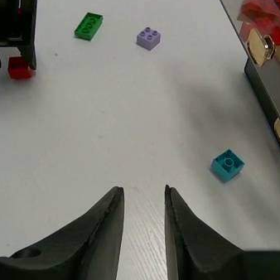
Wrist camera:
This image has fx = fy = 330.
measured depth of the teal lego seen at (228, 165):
46.0 centimetres
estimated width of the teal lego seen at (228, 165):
4.0 centimetres
